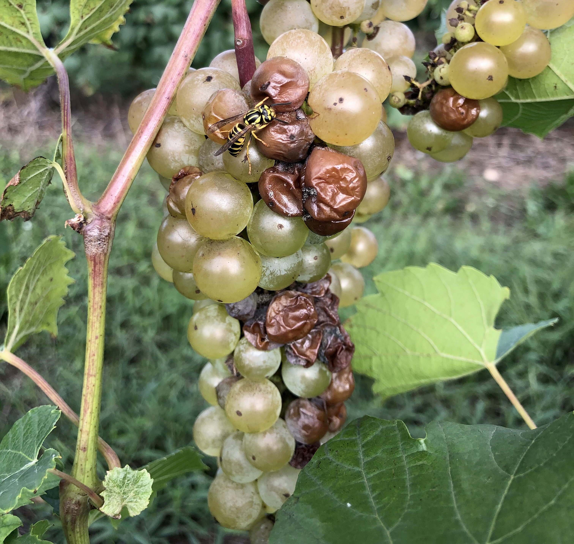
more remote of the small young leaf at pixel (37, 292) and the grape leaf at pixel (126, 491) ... the small young leaf
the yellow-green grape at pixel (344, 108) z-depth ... 153 mm
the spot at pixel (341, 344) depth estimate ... 190 mm
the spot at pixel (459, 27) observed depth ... 184 mm
